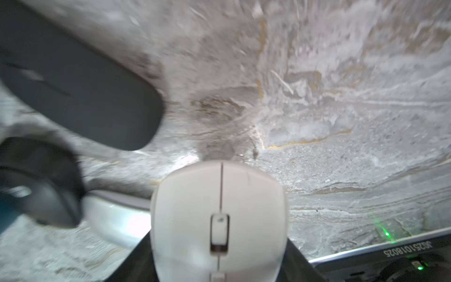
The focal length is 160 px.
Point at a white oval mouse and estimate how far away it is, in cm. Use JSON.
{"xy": [219, 205], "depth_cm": 6.3}
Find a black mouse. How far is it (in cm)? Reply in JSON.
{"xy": [68, 81], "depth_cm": 9.8}
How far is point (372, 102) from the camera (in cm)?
11.6
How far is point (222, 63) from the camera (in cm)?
10.9
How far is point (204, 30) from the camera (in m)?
0.101
